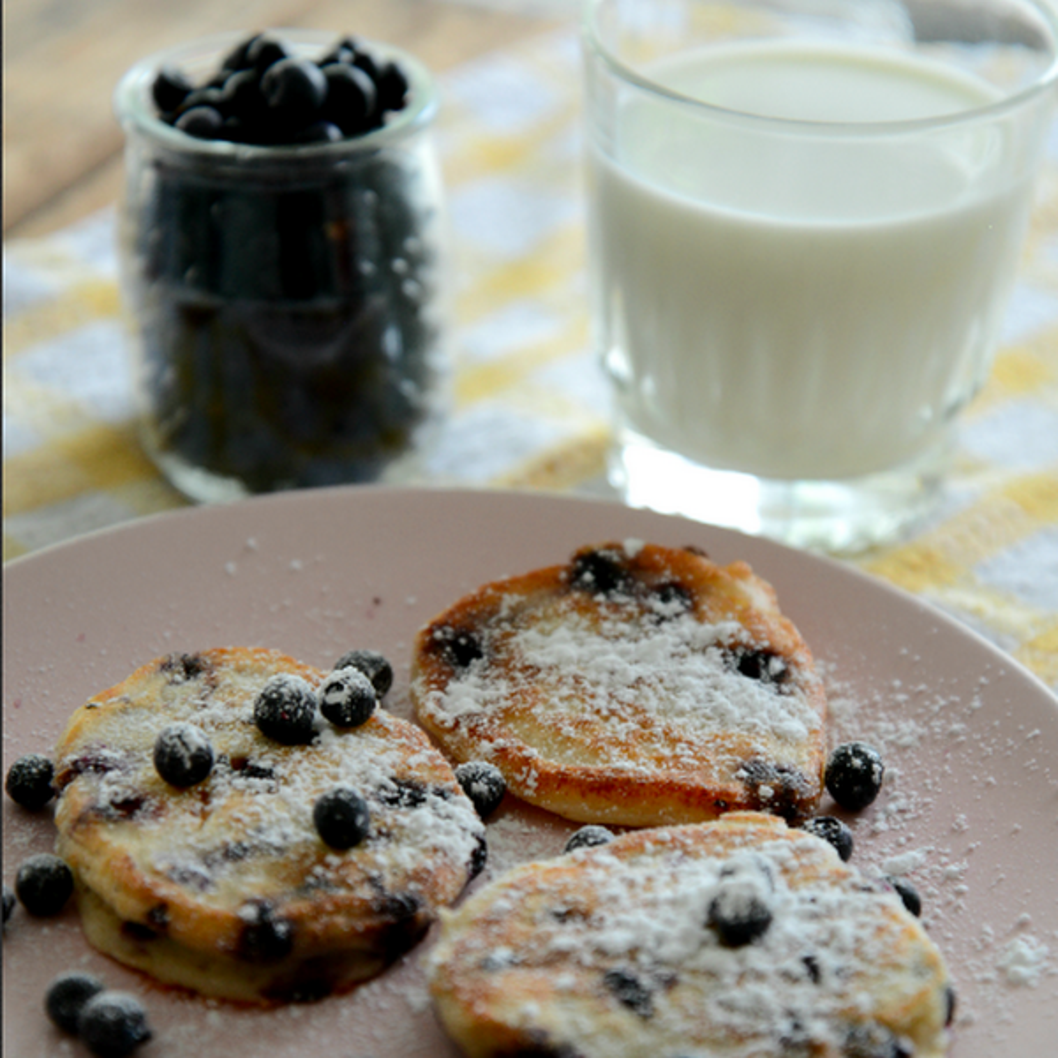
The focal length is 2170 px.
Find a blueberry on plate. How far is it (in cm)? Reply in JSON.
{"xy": [286, 709], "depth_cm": 35.0}
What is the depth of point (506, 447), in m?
0.49
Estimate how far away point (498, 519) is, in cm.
41.7
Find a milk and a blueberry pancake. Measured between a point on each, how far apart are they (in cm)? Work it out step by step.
Milk: pixel (799, 258), depth ≈ 41.5 cm
Blueberry pancake: pixel (256, 827), depth ≈ 33.6 cm
Difference in the image plane ≈ 13.6 cm
Depth difference = 41.5 − 33.6 = 7.9 cm
Distance = √(difference in the image plane² + depth difference²) = √(13.6² + 7.9²) = 15.7 cm
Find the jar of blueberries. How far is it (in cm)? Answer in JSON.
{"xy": [281, 260], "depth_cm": 42.5}
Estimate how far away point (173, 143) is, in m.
0.42
